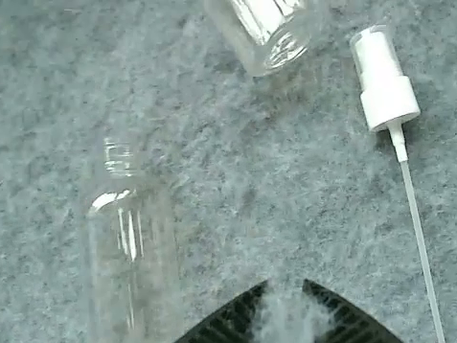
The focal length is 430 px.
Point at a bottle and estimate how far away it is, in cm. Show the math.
Pixel: (133, 270)
Endpoints: (87, 272), (177, 267)
Size in pixels = √((177 - 87)² + (272 - 267)²) = 90 px
Physical size ≈ 4.8 cm
Distance = focal length × physical size / size in pixels = 430 × 4.8 / 90 = 22.9 cm
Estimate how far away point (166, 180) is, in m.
0.22
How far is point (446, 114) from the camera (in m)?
0.20
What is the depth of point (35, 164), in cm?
22.3
